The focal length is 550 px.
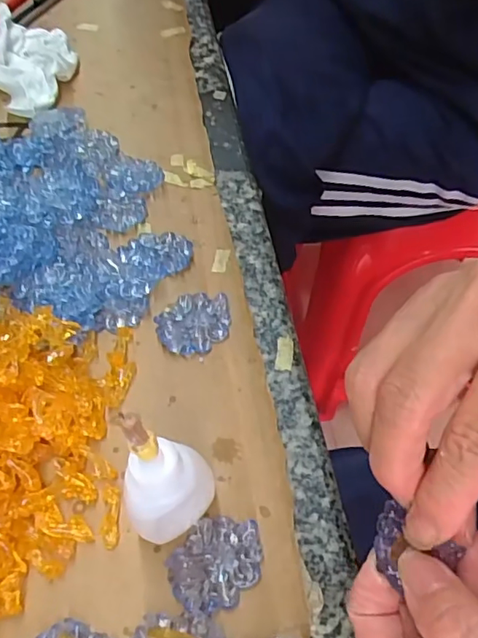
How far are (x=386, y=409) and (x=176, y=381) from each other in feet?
0.388

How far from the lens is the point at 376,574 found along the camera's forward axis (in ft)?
0.607

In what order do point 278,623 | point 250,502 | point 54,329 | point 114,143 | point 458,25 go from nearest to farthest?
point 278,623, point 250,502, point 54,329, point 114,143, point 458,25

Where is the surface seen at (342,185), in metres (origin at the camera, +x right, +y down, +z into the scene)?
(0.099, -0.127, 0.529)

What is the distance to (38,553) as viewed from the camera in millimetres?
218

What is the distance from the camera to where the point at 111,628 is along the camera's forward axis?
0.675 feet

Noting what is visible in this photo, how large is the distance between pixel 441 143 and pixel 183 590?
474mm

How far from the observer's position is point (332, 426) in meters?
0.993

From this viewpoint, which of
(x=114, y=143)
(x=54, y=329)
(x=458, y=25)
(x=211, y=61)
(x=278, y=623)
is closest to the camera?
(x=278, y=623)

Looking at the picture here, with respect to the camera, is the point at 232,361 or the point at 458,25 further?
the point at 458,25

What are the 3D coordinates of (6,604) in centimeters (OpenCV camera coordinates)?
(-8.7, 10.7, 20.5)

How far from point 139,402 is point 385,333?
123 mm

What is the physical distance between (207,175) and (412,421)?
0.216 metres

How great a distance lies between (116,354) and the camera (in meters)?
0.263

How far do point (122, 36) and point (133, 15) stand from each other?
0.093 ft

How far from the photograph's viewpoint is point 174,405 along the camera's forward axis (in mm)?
253

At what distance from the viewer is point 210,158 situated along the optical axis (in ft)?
1.124

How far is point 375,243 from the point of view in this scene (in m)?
0.707

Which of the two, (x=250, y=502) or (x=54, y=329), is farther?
(x=54, y=329)

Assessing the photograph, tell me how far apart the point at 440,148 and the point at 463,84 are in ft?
0.190

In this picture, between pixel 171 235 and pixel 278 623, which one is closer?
pixel 278 623

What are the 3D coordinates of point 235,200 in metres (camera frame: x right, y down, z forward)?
(-0.002, -0.070, 0.328)

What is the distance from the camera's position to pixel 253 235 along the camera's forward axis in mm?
314
